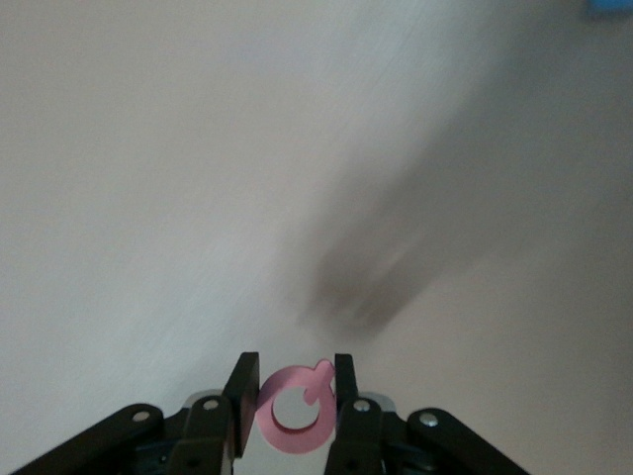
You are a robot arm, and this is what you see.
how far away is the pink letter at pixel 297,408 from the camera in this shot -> 21.3 cm.
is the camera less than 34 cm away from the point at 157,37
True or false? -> True.
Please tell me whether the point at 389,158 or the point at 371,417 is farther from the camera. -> The point at 389,158.
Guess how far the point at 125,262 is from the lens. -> 20.6 cm.
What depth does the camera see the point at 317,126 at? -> 18.5 cm.
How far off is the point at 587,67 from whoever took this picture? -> 17.2 cm.
